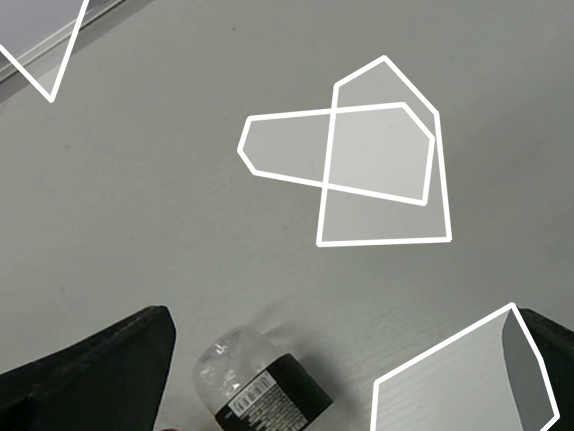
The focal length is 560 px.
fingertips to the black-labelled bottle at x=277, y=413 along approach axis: 0.05 meters
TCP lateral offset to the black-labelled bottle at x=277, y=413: left 0.03 meters
